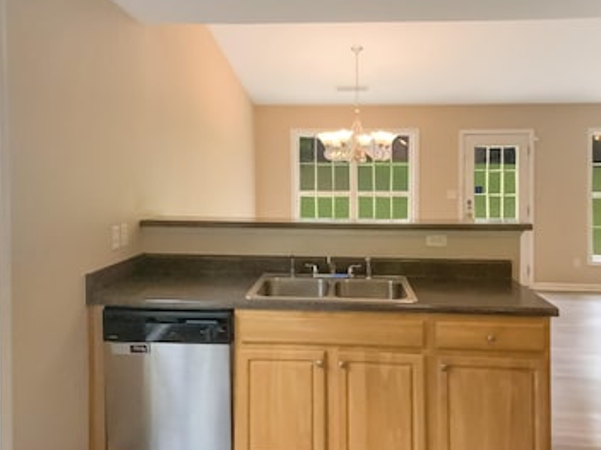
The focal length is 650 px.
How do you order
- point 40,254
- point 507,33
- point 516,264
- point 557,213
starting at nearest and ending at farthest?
point 40,254
point 516,264
point 507,33
point 557,213

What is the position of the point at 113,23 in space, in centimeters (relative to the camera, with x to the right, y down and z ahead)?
(-91, -98, 330)

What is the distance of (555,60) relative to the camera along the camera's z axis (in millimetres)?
6646

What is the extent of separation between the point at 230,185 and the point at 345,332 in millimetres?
4221

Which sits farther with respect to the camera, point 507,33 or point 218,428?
point 507,33

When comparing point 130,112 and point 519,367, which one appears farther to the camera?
point 130,112

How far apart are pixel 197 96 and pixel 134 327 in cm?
283

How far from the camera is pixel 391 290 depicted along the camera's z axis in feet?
11.0

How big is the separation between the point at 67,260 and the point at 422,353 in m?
1.57

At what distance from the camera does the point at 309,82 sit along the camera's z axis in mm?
7623

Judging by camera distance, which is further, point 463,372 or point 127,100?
point 127,100

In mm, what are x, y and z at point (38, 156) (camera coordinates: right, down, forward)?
(-973, -249, 2491)

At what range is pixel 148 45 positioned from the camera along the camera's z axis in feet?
12.8

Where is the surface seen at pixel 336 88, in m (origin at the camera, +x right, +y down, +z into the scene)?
(0.43, -1.60, 7.83)

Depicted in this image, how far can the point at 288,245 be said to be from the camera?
359 centimetres

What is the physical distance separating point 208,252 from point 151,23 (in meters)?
1.29

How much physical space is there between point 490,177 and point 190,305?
626cm

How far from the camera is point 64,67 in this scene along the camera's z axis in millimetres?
2737

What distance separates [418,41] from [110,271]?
13.5 ft

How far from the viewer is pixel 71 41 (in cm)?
280

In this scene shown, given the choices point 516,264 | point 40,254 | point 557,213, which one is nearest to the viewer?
point 40,254

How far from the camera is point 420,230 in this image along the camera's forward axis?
3.44 meters

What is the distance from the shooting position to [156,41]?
4080mm
